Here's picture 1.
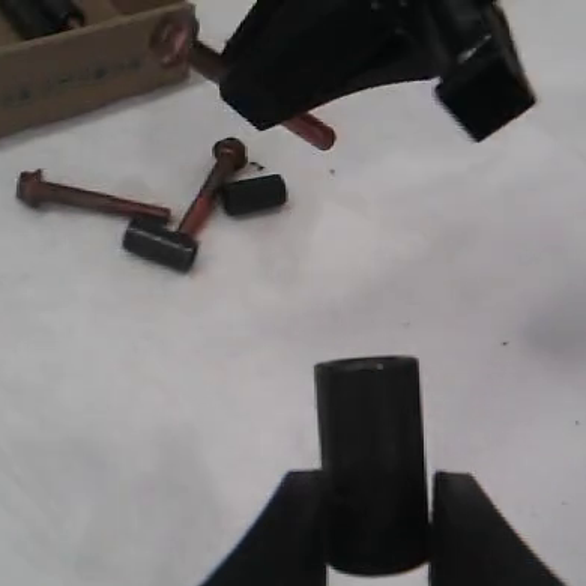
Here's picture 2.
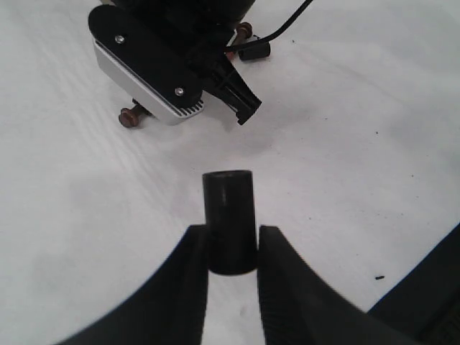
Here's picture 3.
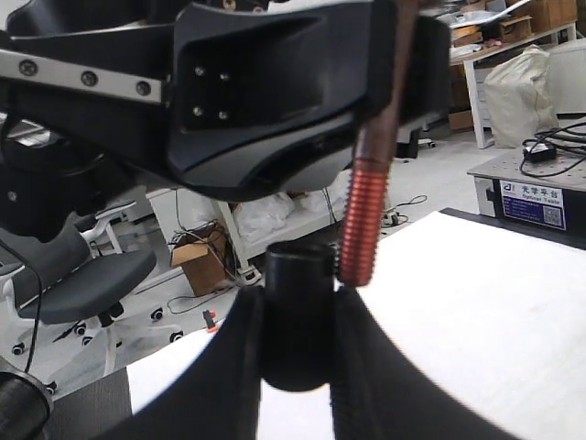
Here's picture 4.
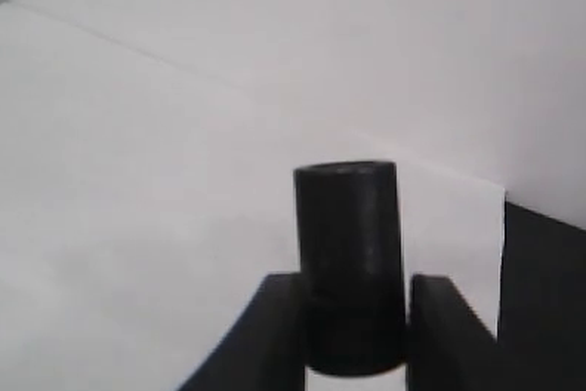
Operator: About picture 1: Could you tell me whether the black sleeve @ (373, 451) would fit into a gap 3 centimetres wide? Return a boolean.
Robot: true
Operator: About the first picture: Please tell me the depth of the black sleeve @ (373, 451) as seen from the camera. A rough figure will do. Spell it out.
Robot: twelve centimetres
